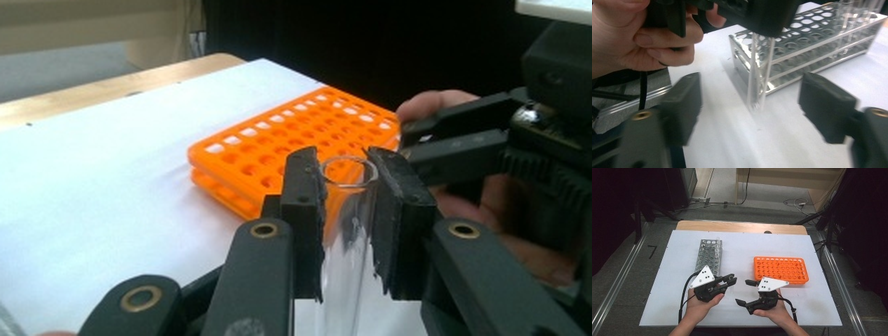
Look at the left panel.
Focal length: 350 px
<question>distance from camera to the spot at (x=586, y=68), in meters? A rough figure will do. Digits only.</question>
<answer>0.13</answer>
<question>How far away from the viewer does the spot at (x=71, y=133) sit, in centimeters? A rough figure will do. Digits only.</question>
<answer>38</answer>
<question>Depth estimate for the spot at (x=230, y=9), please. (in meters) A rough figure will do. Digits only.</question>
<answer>1.39</answer>
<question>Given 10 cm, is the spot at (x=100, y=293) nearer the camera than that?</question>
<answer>No.</answer>
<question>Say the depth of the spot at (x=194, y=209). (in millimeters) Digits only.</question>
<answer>319</answer>
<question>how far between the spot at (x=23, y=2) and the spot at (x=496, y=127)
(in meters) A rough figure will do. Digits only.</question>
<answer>1.64</answer>
